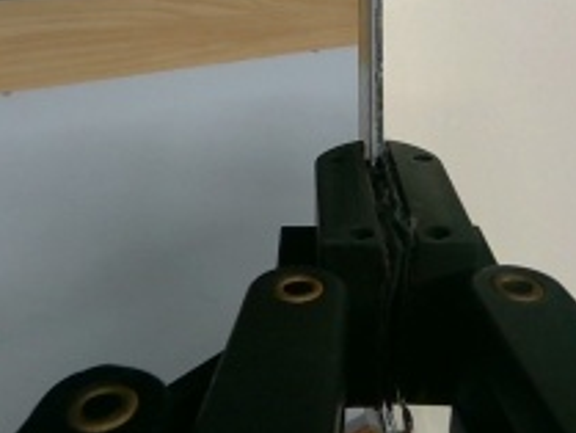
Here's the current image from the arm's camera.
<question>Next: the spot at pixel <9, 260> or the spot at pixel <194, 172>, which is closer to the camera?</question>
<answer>spot at pixel <9, 260></answer>
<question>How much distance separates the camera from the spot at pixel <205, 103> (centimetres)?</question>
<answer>35.8</answer>
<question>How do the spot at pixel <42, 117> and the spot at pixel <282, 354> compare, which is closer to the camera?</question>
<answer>spot at pixel <282, 354></answer>
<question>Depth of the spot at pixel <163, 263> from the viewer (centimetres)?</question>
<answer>29.5</answer>
